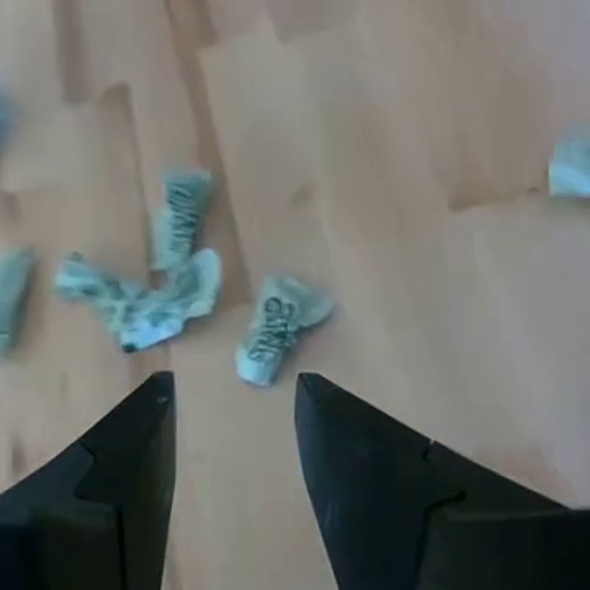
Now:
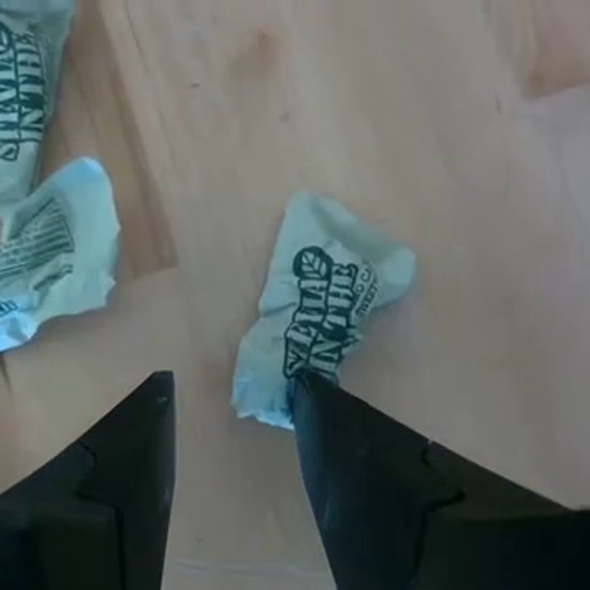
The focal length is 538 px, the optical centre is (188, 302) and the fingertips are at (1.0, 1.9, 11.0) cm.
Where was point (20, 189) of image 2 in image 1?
[180, 263]
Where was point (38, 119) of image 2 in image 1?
[191, 233]
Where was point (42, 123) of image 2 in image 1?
[193, 234]
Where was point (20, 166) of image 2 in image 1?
[181, 253]
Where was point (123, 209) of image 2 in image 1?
[226, 270]
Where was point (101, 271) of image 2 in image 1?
[210, 298]
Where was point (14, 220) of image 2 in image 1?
[176, 277]
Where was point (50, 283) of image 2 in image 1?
[188, 305]
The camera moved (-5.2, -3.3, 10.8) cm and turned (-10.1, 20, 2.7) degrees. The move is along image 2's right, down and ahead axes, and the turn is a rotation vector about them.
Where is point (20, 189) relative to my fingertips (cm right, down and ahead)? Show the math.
Match in image 1: (180, 263)
Lens distortion: small
Without the rotation = (180, 263) rotated by (10.1, -20, -2.7) degrees = (-25, 163)
Shift in x = -25 - 20 = -45 px
Pixels from centre = -25 - 188 = -213 px
Depth = (focal length * move right - pixels from centre * move ahead) / shift = (538 * (-5.2) - (-213) * 10.8) / (-45) = (-2797.6 - (-2300.4)) / (-45) = -497.2 / (-45) = 11.0 cm
Right of the camera = (x - centre x) * depth / focal length = (20 - 188) * 11.0 / 538 = -3.4 cm
Down from the camera = (y - centre y) * depth / focal length = (189 - 302) * 11.0 / 538 = -2.3 cm
From the fingertips = (right, down, depth) - fingertips = (-3.4, -2.3, 11.0) - (1.0, 1.9, 11.0) = (-4.4, -4.2, 0.0) cm
Is that point where the fingertips would close? no
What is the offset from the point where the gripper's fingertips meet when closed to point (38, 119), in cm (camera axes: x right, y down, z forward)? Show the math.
Match in image 1: (191, 233)
Lens distortion: small
Without the rotation = (191, 233) rotated by (10.1, -20, -2.7) degrees = (-15, 129)
Shift in x = -15 - 38 = -53 px
Pixels from centre = -15 - 188 = -203 px
Depth = (focal length * move right - pixels from centre * move ahead) / shift = (538 * (-5.2) - (-203) * 10.8) / (-53) = (-2797.6 - (-2192.4)) / (-53) = -605.2 / (-53) = 11.4 cm
Right of the camera = (x - centre x) * depth / focal length = (38 - 188) * 11.4 / 538 = -3.2 cm
Down from the camera = (y - centre y) * depth / focal length = (119 - 302) * 11.4 / 538 = -3.9 cm
From the fingertips = (right, down, depth) - fingertips = (-3.2, -3.9, 11.4) - (1.0, 1.9, 11.0) = (-4.2, -5.8, 0.4) cm
Is that point where the fingertips would close? no
